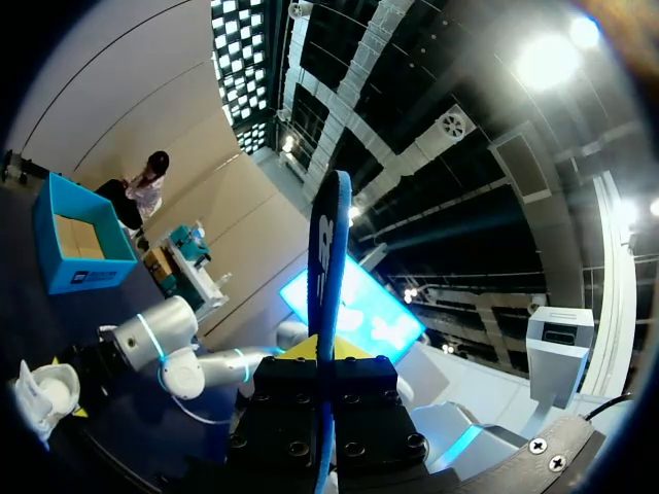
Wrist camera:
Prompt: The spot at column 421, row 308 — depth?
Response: Somewhere near 7.67 m.

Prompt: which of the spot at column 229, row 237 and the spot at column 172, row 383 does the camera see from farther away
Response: Looks like the spot at column 229, row 237.

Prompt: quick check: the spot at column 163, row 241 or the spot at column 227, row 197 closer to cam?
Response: It's the spot at column 163, row 241.

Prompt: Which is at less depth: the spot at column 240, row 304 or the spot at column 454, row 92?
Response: I'd say the spot at column 240, row 304.

